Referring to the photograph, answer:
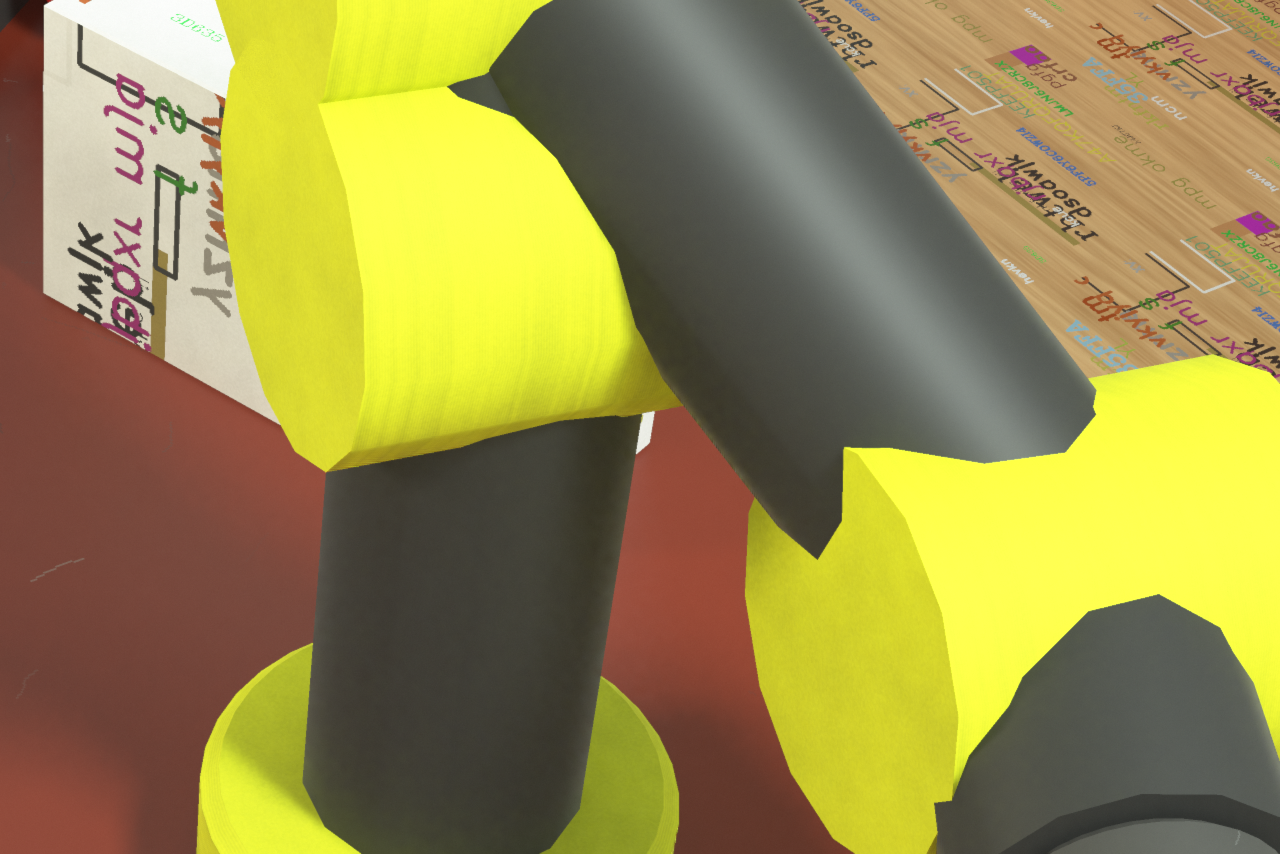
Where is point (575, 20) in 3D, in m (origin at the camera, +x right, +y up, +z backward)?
(-0.011, 0.071, -0.537)

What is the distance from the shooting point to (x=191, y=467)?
803mm

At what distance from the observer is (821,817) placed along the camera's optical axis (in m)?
0.581

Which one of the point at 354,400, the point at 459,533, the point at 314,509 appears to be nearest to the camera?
the point at 354,400

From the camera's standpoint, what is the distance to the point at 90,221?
0.824 metres

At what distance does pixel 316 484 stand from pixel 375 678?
0.184 m

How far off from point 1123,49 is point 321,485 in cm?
180.2

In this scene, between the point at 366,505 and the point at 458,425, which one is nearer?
the point at 458,425

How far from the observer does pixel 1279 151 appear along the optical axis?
241.7cm

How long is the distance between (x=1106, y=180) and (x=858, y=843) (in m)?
1.833

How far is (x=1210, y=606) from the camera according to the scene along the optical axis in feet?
1.783

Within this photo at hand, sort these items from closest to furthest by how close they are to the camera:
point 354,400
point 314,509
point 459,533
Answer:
point 354,400 < point 459,533 < point 314,509

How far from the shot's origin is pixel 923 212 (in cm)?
55.2

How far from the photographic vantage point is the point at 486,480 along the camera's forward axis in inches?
23.04

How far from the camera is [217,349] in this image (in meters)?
0.819

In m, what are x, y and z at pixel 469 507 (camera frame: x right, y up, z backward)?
(-0.033, -0.016, -0.590)

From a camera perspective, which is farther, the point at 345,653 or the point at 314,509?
the point at 314,509

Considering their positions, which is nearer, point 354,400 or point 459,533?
point 354,400

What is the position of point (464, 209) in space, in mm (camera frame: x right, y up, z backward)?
(-31, 38, -540)

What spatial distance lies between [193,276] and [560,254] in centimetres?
28.4

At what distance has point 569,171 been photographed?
54.6 cm

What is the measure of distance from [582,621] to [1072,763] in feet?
0.458

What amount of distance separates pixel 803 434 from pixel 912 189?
49mm
